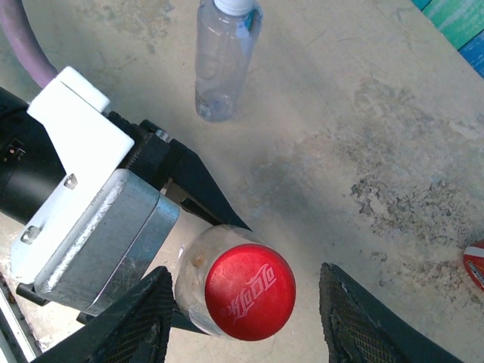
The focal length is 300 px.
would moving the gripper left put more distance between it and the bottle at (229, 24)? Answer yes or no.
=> No.
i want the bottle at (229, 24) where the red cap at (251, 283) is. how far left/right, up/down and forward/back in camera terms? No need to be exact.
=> Right: 13mm, then down: 158mm, then back: 141mm.
